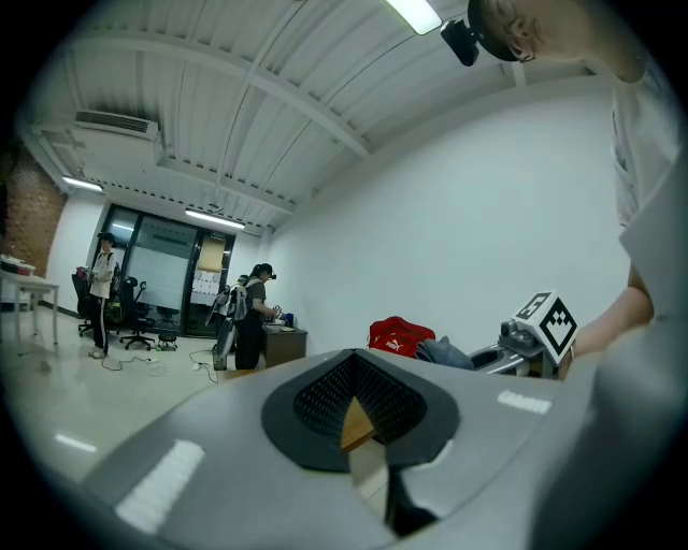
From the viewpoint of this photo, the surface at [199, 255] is 10.2 feet away.
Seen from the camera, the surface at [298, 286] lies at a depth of 7.2 feet.
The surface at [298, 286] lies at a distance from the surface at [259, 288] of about 2.0 feet.
